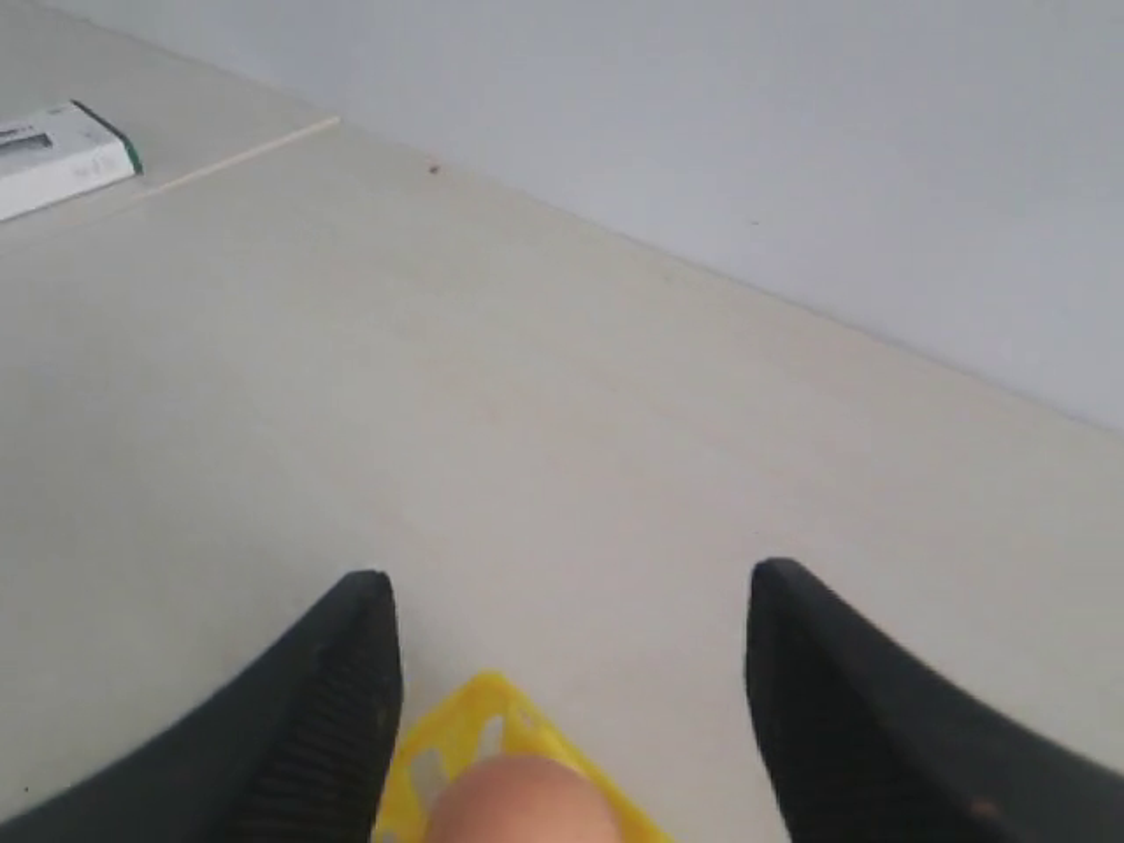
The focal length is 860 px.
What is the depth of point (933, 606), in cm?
29.3
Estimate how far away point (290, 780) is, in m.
0.072
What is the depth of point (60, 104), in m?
0.690
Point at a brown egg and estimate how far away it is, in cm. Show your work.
Location: (510, 798)
Edges: (439, 799), (603, 799)
Apparent span = 603 - 439 = 164 px
Real span: about 3.6 cm
Depth = focal length * real span / apparent span = 860 * 3.6 / 164 = 18.9 cm
